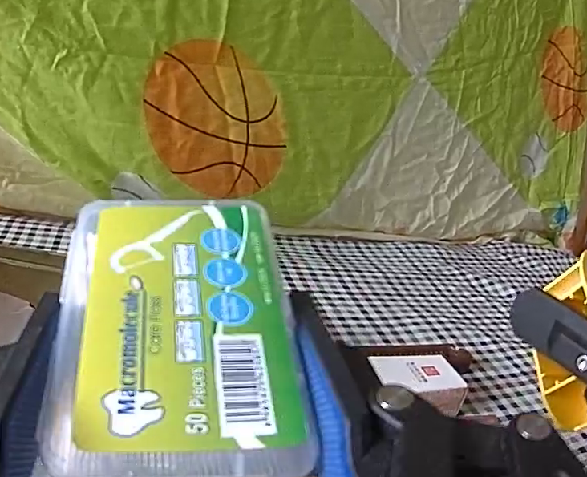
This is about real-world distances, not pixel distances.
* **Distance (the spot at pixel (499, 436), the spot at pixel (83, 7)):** 450 millimetres
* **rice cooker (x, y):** Not in this picture
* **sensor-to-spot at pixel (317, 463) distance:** 89 millimetres
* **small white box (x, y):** (422, 373)
